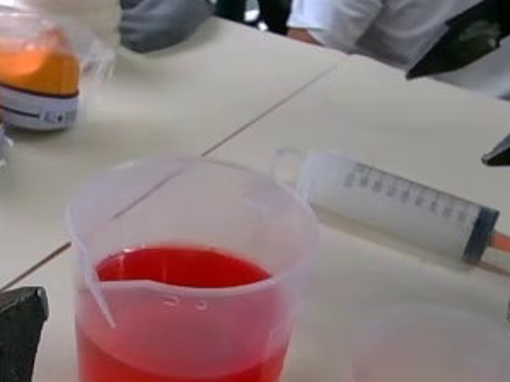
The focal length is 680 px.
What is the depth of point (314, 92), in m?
0.636
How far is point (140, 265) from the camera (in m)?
0.286
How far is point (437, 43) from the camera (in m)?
0.349
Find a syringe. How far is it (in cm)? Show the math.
Location: (444, 224)
Opposite edges: (399, 237), (418, 184)
Apparent span = √((418 - 399)² + (237 - 184)²) = 56 px
Physical span ≈ 3.5 cm
Depth = focal length × physical span / apparent span = 680 × 3.5 / 56 = 42.5 cm
